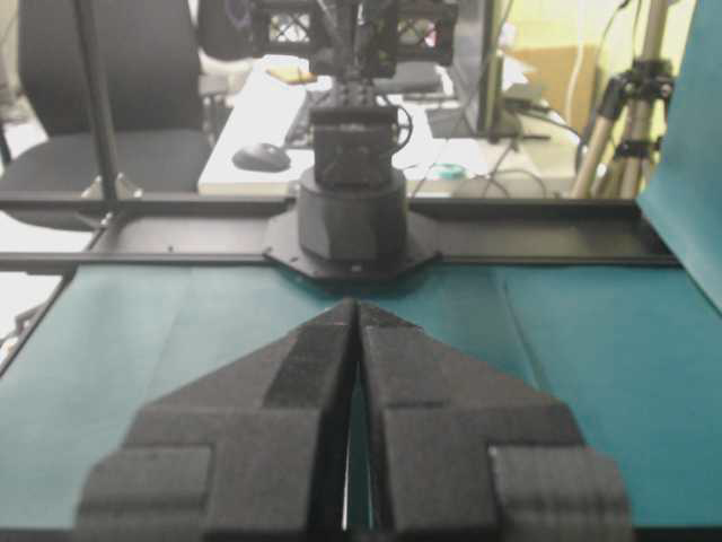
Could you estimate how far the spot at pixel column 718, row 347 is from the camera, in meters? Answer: About 0.585 meters
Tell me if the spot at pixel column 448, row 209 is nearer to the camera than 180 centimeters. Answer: Yes
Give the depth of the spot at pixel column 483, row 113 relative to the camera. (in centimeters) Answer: About 137.6 centimeters
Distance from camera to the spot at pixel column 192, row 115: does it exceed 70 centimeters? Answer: Yes
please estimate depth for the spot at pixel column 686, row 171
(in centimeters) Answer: About 69.3 centimeters
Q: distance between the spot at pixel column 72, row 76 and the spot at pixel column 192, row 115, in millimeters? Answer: About 262 millimeters
